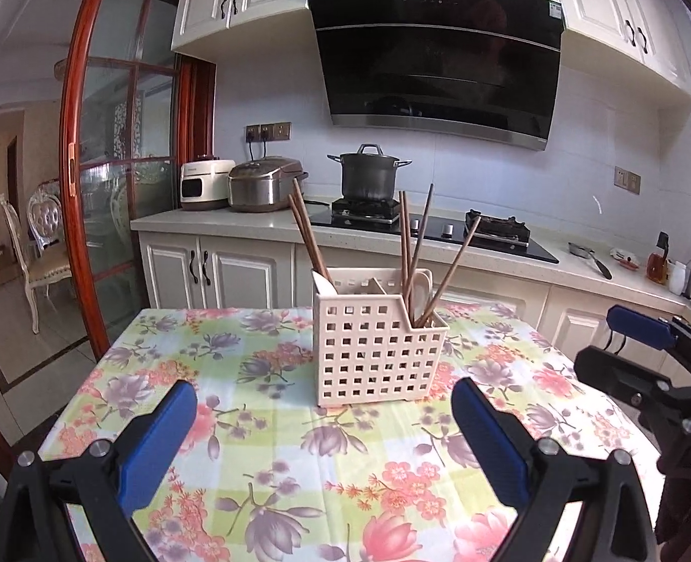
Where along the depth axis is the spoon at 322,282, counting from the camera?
30.1 cm
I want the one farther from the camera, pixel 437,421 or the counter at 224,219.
the counter at 224,219
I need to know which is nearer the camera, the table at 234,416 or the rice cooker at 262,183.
the table
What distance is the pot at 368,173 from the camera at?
98.0 cm
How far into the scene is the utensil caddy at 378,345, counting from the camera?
32.2 cm
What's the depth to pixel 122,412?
28.3 cm
